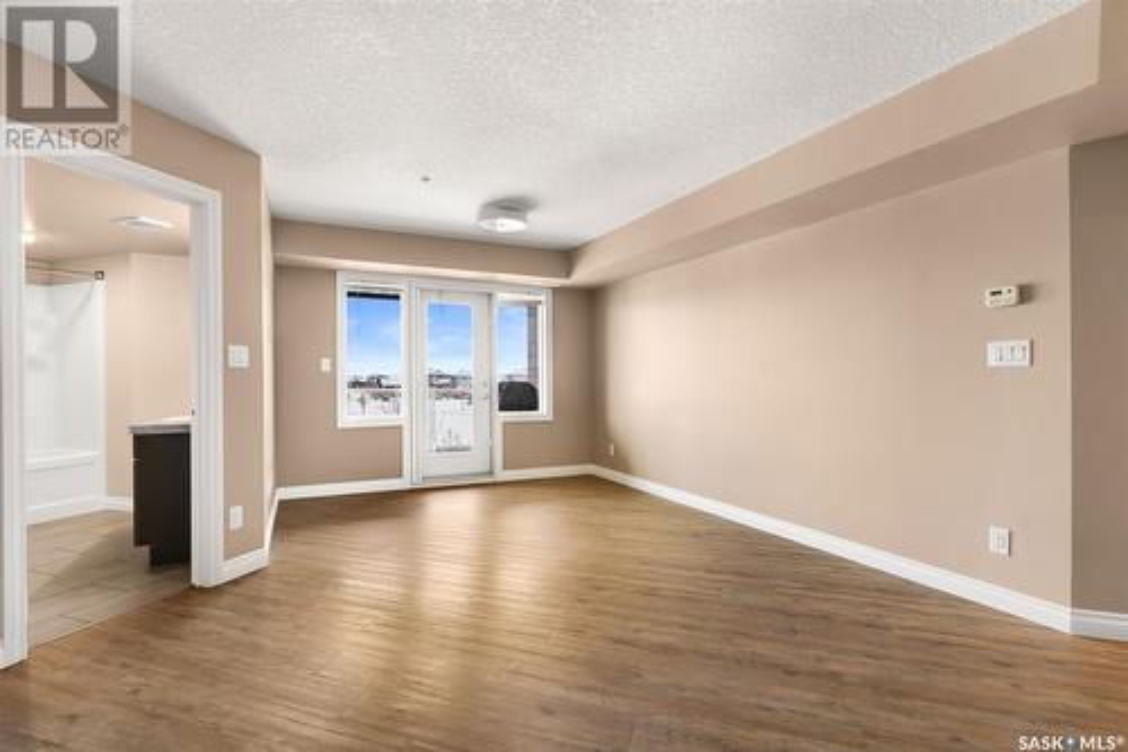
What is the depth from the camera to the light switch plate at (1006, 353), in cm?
286.0
